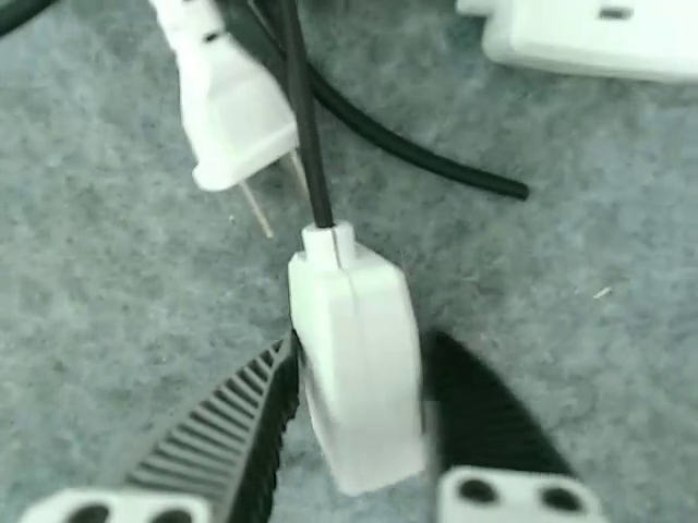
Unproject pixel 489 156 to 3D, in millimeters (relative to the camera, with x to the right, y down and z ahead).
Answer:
(33, -25, 116)

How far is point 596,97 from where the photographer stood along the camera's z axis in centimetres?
11.4

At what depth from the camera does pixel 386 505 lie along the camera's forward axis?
0.143 meters

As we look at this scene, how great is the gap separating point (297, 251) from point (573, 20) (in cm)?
7.3

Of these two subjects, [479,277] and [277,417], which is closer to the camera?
[277,417]

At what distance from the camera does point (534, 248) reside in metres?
0.124

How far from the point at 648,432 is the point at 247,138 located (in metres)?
0.140

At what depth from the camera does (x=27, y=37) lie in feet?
0.326

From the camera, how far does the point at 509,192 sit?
116 millimetres

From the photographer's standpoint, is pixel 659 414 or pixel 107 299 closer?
pixel 107 299

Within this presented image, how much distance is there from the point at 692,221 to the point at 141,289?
138mm

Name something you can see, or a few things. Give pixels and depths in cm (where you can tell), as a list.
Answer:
- black cord (303, 109)
- white two-prong plug (235, 116): 9.4 cm
- white rectangular block (361, 391): 10.1 cm

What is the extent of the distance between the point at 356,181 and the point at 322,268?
26mm

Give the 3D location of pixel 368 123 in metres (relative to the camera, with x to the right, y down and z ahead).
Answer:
(0.004, -0.031, 0.108)

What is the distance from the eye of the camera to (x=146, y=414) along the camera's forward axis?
12.7 cm

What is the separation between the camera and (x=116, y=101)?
10.5 centimetres

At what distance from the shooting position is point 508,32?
0.093m

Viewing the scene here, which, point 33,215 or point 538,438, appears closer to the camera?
point 538,438
